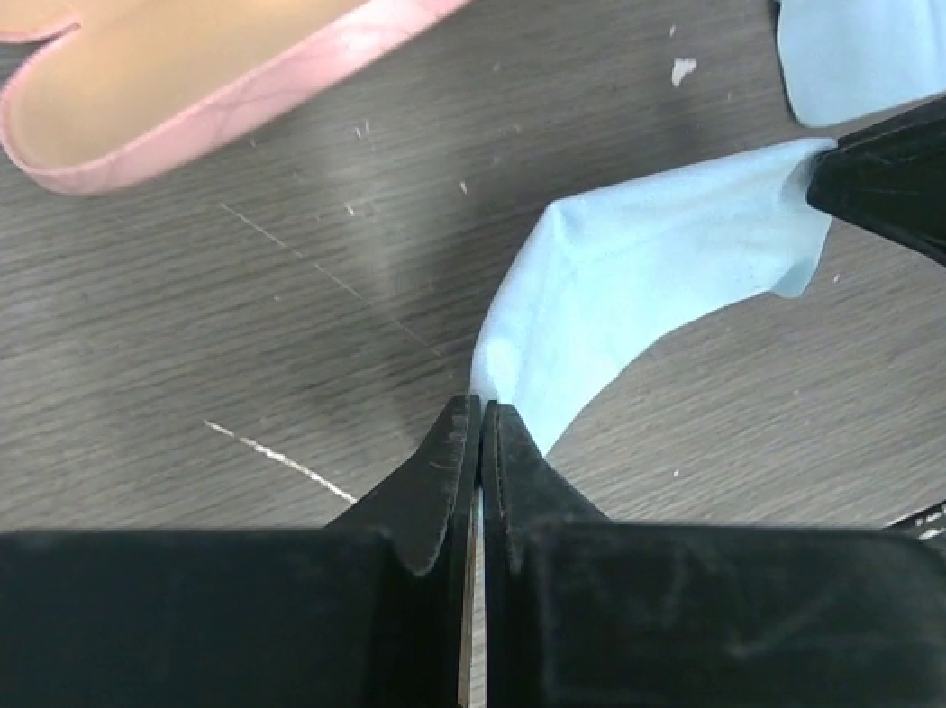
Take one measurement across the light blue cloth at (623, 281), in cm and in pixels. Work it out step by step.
Real size: about 9.1 cm
Endpoints: (473, 375), (808, 166)
Size in the image = sqrt((808 - 473)^2 + (375 - 166)^2) = 395 px
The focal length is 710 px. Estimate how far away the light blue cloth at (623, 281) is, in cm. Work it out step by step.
Distance = focal length * real size / size in the image = 710 * 9.1 / 395 = 16.4 cm
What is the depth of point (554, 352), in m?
0.17
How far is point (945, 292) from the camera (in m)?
0.27
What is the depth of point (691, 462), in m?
0.25
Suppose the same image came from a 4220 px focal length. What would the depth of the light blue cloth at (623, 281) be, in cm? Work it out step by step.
Distance = focal length * real size / size in the image = 4220 * 9.1 / 395 = 97.2 cm
